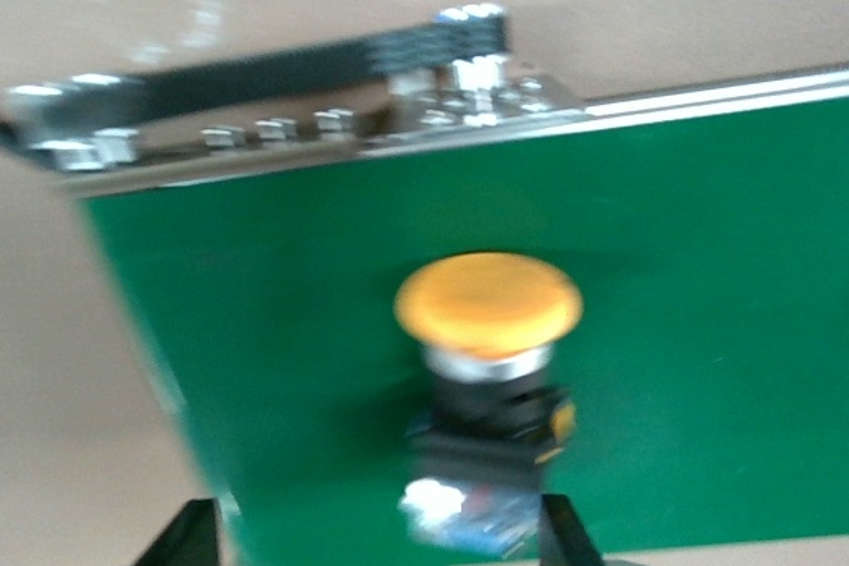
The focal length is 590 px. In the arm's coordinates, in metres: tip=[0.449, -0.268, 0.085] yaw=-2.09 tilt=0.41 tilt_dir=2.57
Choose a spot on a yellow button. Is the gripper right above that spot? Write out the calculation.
Yellow button: pixel (490, 308)
Going straight down, the gripper lands at: (386, 453)
Gap right in the picture ≈ 0.029 m
Gap up in the picture ≈ 0.058 m
Picture right, in the arm's axes = (cos(yaw), sin(yaw)) = (cos(-2.09), sin(-2.09)) = (-0.496, -0.868)
Picture up, in the arm's axes = (-sin(yaw), cos(yaw)) = (0.868, -0.496)
Move = gap right × picture right + gap up × picture up = 0.029 × (-0.496, -0.868) + 0.058 × (0.868, -0.496) = (0.036, -0.054) m
Goal = tip + move = (0.449, -0.268) + (0.036, -0.054) = (0.485, -0.322) m
Length of the move = √(0.036² + (-0.054)²) = 0.065 m
Lined up (within 0.02 m)? 0.065 ≥ 0.02, so no
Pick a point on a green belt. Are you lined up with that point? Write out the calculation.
Green belt: pixel (718, 315)
Going straight down, the gripper lands at: (386, 453)
Gap right in the picture ≈ 0.093 m
Gap up in the picture ≈ 0.049 m
Picture right, in the arm's axes = (cos(yaw), sin(yaw)) = (cos(-2.09), sin(-2.09)) = (-0.496, -0.868)
Picture up, in the arm's axes = (-sin(yaw), cos(yaw)) = (0.868, -0.496)
Move = gap right × picture right + gap up × picture up = 0.093 × (-0.496, -0.868) + 0.049 × (0.868, -0.496) = (-0.004, -0.105) m
Goal = tip + move = (0.449, -0.268) + (-0.004, -0.105) = (0.445, -0.373) m
Length of the move = √((-0.004)² + (-0.105)²) = 0.105 m
Lined up (within 0.02 m)? 0.105 ≥ 0.02, so no
